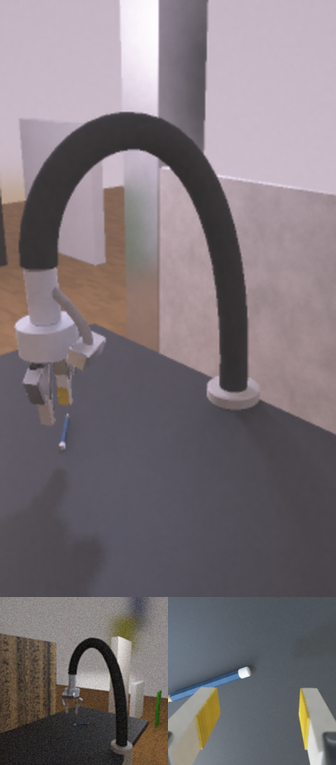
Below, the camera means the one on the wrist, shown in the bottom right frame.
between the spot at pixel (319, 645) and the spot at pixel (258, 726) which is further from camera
The spot at pixel (258, 726) sits farther back.
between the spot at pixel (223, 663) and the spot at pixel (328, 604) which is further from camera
The spot at pixel (223, 663) sits farther back.
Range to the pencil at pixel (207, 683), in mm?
The depth is 181 millimetres.
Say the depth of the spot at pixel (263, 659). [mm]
The spot at pixel (263, 659) sits about 175 millimetres away.
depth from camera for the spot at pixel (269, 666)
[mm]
Looks like 176 millimetres.
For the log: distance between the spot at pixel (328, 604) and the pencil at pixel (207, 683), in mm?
My estimate is 126 millimetres.
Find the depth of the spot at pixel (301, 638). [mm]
Looks like 163 millimetres.
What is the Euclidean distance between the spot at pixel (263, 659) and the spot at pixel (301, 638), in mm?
That's roughly 39 millimetres.
